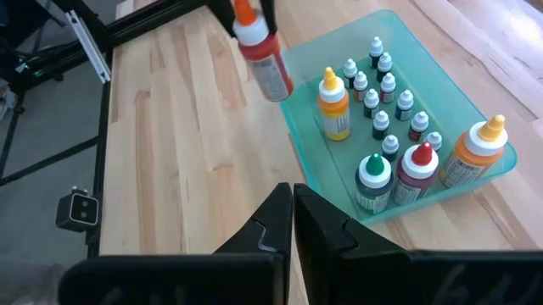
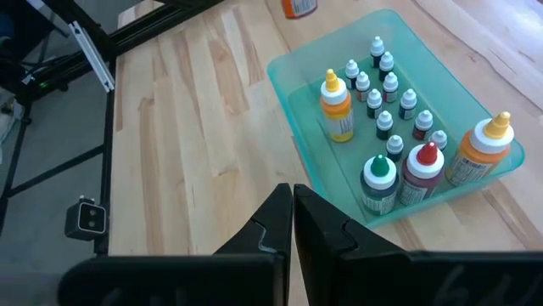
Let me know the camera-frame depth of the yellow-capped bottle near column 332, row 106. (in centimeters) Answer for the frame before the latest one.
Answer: 31.1 centimeters.
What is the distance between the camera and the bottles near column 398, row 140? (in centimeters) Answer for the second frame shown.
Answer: 30.7 centimeters.
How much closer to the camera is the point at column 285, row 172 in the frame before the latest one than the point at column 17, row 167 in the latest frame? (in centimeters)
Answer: 168.5 centimeters.
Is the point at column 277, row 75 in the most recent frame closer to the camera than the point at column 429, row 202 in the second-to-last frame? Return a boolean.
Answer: False
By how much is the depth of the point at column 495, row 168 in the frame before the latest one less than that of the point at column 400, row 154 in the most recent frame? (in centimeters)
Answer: 6.7 centimeters.
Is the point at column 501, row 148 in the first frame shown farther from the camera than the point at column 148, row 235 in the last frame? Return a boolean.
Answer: False
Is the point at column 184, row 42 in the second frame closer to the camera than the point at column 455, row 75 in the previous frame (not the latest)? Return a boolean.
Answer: False
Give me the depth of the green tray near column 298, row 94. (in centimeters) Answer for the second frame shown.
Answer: 43.6 centimeters.
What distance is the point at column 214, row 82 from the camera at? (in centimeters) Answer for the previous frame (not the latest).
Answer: 49.8 centimeters.
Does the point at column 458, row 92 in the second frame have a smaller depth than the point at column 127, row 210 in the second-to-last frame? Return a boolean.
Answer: True
